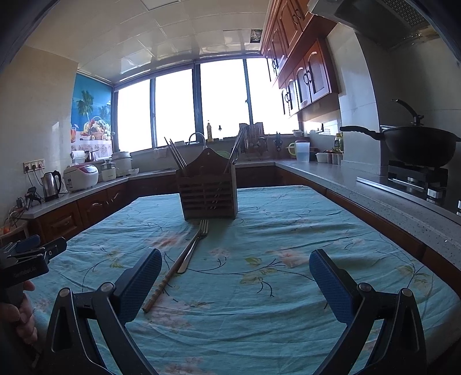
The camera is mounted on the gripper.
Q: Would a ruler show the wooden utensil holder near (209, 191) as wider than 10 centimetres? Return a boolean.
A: true
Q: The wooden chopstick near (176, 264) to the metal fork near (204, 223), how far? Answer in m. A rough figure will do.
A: approx. 0.18 metres
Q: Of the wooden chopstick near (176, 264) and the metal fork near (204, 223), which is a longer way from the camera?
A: the metal fork
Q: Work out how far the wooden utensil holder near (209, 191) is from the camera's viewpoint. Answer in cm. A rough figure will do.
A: approx. 44 centimetres
